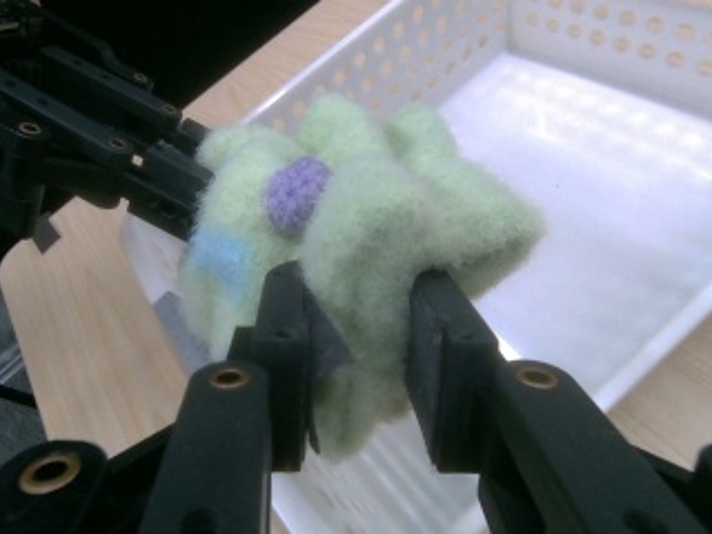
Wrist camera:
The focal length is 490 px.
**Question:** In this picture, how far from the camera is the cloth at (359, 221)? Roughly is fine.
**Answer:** The cloth at (359, 221) sits about 8 centimetres away.

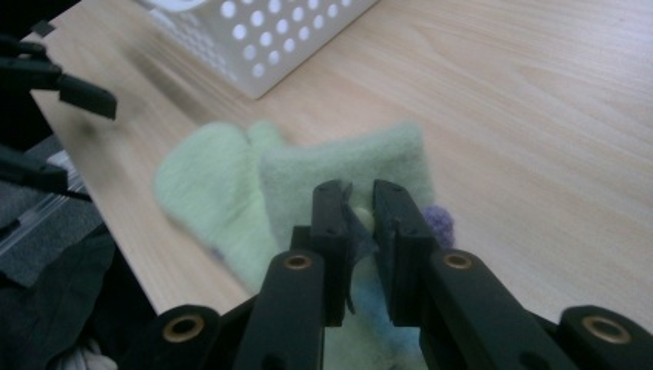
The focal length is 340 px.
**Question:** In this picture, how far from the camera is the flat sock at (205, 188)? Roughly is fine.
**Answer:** The flat sock at (205, 188) sits about 19 centimetres away.

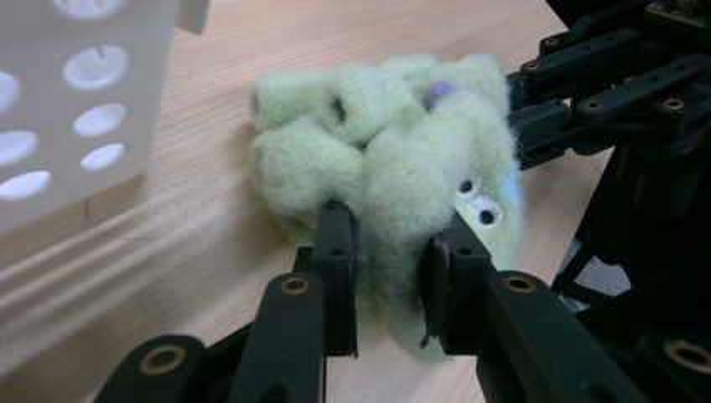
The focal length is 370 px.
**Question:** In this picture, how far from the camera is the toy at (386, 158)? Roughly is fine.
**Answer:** The toy at (386, 158) sits about 9 centimetres away.

